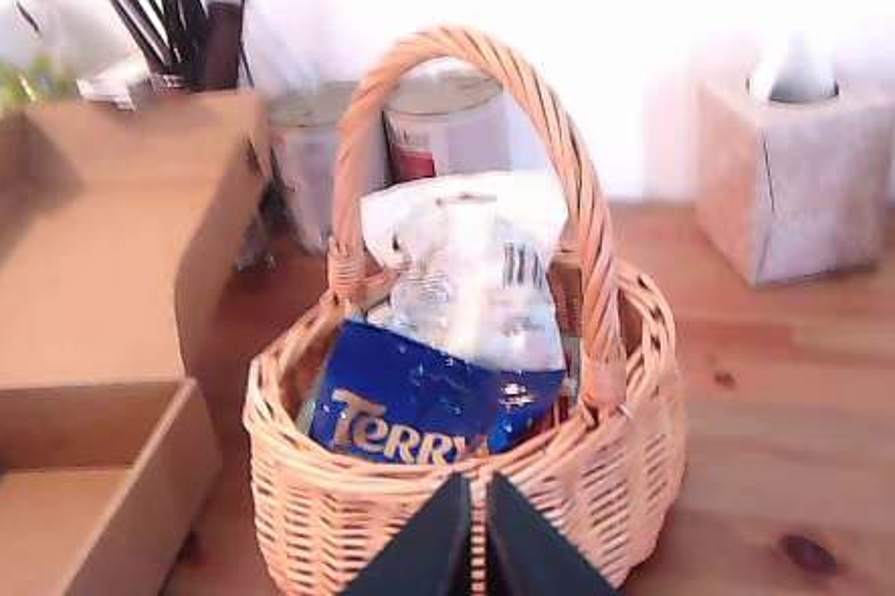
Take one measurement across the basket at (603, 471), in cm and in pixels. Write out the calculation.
Physical size ≈ 19.1 cm
Opposite edges: (321, 299), (684, 434)
Size in pixels = √((684 − 321)² + (434 − 299)²) = 387 px
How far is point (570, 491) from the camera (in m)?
0.357
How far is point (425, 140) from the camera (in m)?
0.724
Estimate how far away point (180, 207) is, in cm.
63.7
